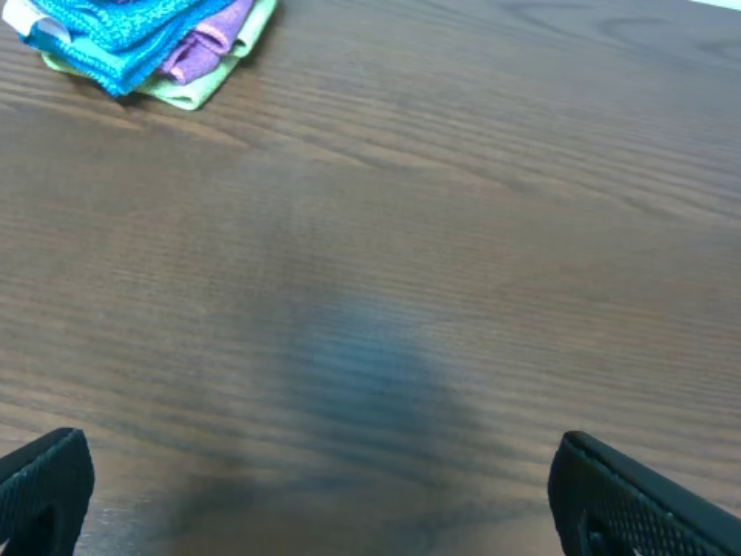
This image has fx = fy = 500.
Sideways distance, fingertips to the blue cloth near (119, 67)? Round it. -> 4 inches left
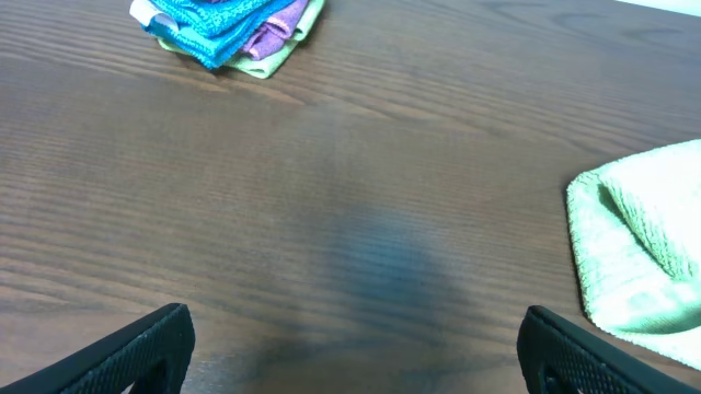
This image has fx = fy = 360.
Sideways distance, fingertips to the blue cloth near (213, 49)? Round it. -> 4 inches left
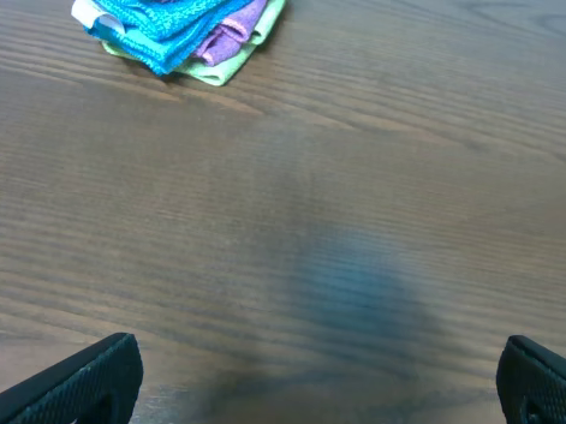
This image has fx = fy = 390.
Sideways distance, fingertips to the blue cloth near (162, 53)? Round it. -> 4 inches left
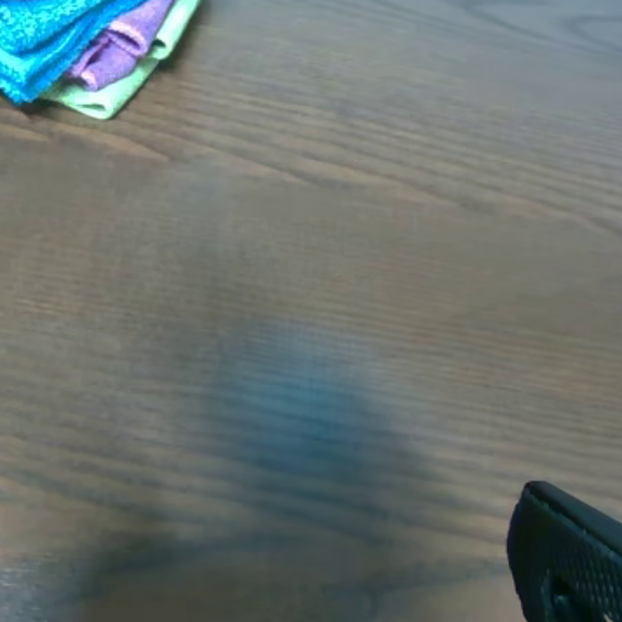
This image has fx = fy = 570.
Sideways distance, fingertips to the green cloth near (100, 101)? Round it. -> 3 inches left
